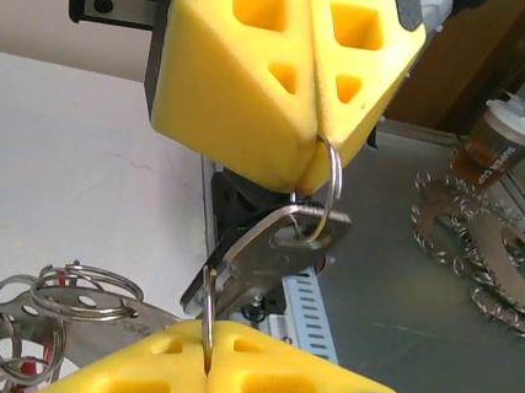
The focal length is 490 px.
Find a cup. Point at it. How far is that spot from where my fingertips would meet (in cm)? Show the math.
Where the fingertips would meet: pixel (210, 347), depth ≈ 9.4 cm
Cup: pixel (514, 124), depth ≈ 72.1 cm
Forward = object depth - fingertip depth = 72.1 - 9.4 = 62.7 cm
Right of the fingertips ≈ 46.8 cm
Down from the fingertips ≈ -9.9 cm
Straight-line distance = sqrt(forward^2 + right^2 + down^2) = sqrt(62.7^2 + 46.8^2 + (-9.9)^2) = 78.9 cm
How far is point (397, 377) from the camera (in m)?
0.486
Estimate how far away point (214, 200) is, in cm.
58.7
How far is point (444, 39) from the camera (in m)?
0.996
